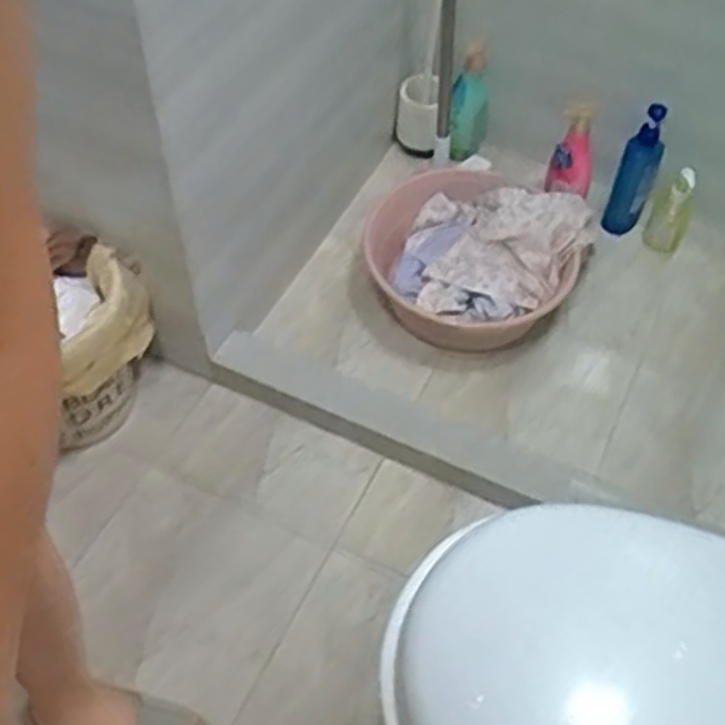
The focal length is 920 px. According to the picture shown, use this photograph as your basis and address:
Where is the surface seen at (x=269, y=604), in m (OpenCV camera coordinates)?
(-0.127, 0.334, 1.296)

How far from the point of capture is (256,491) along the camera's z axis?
4.544 ft

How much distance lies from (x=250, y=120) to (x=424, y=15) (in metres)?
0.409

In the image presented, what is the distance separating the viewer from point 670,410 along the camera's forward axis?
5.004ft

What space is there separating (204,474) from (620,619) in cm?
73.4

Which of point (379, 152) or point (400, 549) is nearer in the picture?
point (400, 549)

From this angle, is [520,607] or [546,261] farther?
[546,261]

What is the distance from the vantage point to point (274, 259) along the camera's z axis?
1610 mm

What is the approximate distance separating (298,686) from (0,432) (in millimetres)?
975

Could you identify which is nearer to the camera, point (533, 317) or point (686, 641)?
point (686, 641)

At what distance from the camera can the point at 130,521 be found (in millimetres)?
1329

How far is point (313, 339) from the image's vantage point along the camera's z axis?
5.166ft

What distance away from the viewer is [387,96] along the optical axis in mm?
1738

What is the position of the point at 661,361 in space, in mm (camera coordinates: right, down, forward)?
(522, -2, 1580)

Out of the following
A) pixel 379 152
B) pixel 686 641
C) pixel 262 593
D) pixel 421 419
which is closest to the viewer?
pixel 686 641

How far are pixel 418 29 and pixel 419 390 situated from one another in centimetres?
65.9

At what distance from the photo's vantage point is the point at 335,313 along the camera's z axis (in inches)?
63.93

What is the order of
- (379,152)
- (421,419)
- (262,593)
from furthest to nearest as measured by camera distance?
(379,152) > (421,419) > (262,593)

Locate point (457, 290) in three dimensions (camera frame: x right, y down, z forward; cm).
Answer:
(15.7, -12.0, 151.7)

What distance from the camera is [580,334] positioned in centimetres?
164.2

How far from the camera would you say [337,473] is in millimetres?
1391

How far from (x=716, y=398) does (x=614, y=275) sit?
0.948 feet

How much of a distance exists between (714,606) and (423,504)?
0.582 metres
